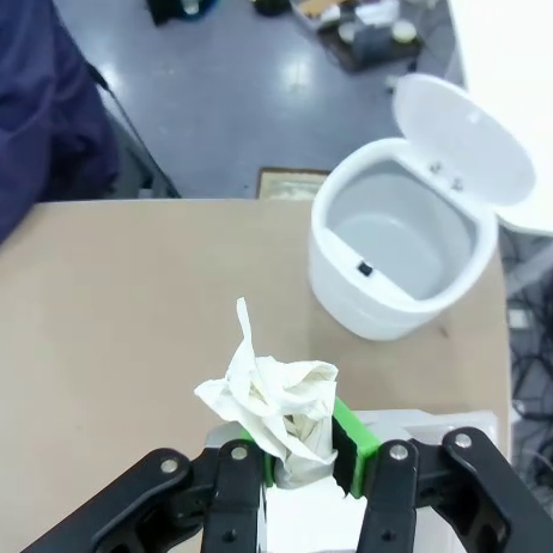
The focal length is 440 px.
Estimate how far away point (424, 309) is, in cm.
29.1
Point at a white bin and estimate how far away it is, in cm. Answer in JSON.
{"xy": [403, 235], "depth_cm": 44.9}
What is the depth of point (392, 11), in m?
1.393
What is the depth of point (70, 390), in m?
0.401
